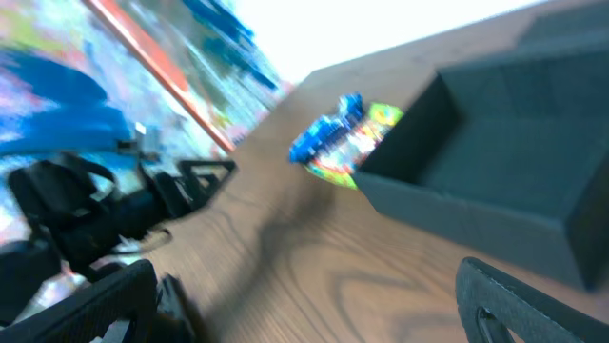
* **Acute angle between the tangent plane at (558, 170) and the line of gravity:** 89°
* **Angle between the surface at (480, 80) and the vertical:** 1°
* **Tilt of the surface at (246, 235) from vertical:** 90°
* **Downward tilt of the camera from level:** 27°
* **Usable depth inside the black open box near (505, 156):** 75 mm
